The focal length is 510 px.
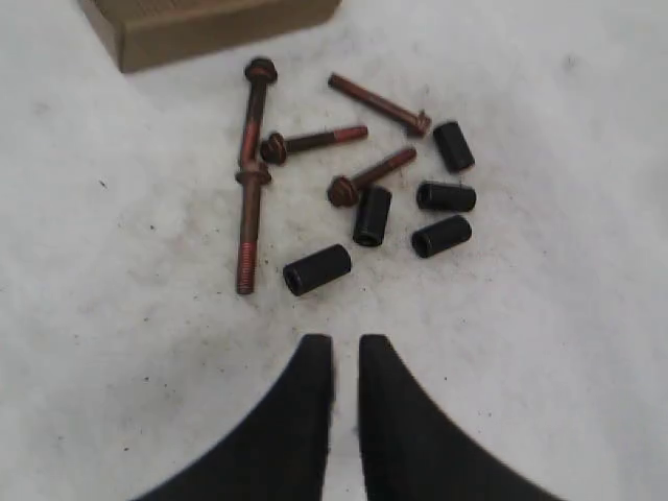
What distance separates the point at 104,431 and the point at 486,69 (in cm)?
32.7

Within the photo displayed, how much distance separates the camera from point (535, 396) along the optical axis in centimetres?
30.1

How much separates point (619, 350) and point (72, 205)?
331 millimetres

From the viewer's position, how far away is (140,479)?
218 mm

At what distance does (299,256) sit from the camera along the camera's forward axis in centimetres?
27.5

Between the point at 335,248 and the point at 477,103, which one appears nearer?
the point at 335,248

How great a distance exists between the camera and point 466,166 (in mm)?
323

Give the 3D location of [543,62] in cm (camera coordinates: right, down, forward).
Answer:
(16.0, -12.8, 40.0)

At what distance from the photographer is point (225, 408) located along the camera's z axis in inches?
9.38

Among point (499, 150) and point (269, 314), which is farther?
point (499, 150)

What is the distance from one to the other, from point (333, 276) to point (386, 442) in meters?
0.183

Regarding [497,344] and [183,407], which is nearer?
[183,407]

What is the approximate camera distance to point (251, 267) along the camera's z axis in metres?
0.250

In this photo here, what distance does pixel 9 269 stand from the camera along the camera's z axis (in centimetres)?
22.4

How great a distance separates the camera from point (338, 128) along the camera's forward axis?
31.1cm

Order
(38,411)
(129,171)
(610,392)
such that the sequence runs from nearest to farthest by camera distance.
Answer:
(38,411)
(129,171)
(610,392)

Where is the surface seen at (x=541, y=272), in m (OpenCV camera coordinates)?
(0.132, 0.029, 0.332)

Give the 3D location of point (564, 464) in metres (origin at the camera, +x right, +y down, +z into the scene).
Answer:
(0.129, 0.134, 0.294)

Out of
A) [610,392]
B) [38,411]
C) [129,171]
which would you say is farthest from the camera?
[610,392]

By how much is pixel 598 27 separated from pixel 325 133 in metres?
0.293

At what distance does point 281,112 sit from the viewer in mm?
301

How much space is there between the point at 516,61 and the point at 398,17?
99mm

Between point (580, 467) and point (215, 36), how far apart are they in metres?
0.317
